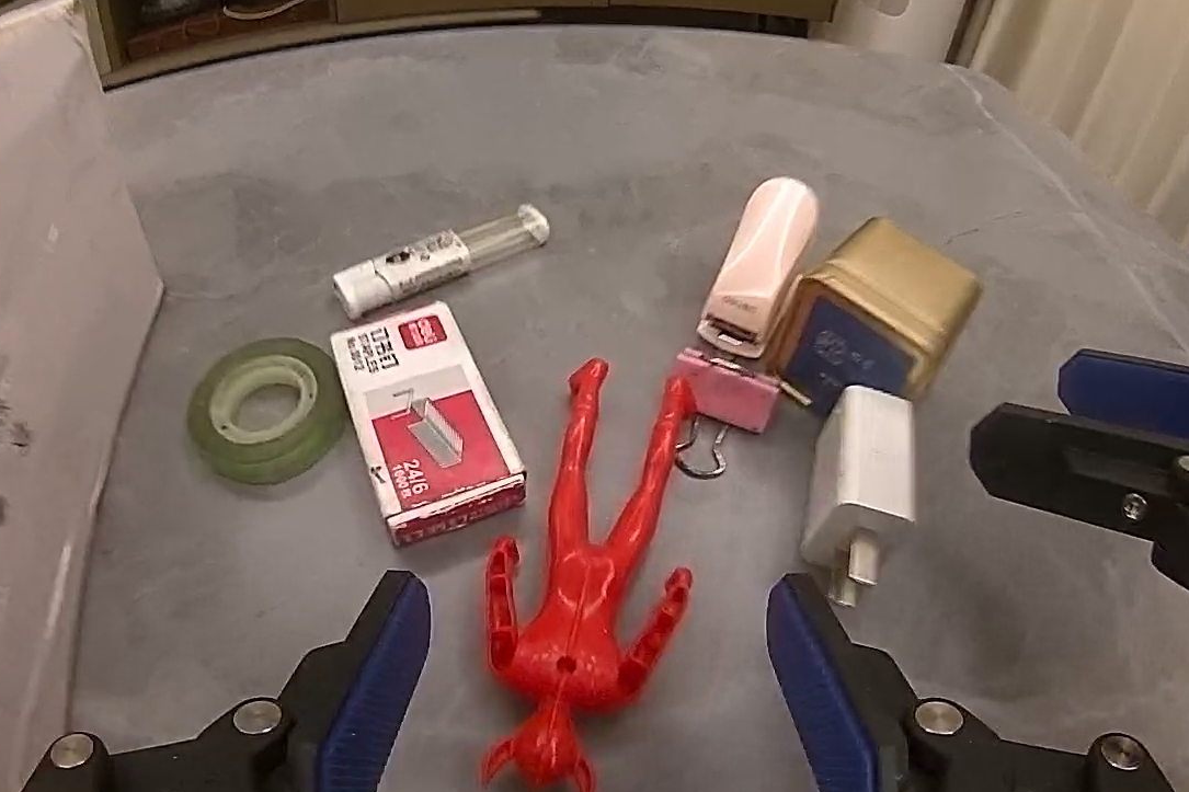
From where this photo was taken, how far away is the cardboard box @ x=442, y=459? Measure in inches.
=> 6.6 in, roughly.
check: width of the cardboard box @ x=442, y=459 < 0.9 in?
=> No
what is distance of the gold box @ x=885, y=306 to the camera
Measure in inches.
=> Approximately 7.0 in.
